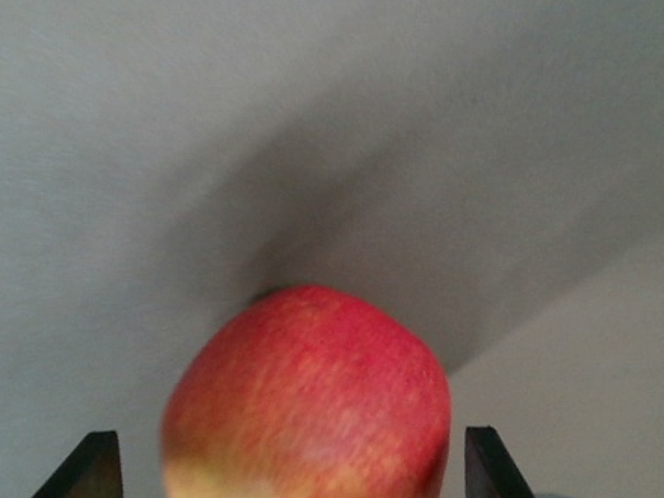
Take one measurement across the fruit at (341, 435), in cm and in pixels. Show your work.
Physical size ≈ 7.1 cm
Opposite edges: (161, 435), (446, 435)
Size in the image = 446 − 161 = 285 px
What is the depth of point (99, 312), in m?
0.185
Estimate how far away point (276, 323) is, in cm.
14.7
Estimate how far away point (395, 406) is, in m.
0.137
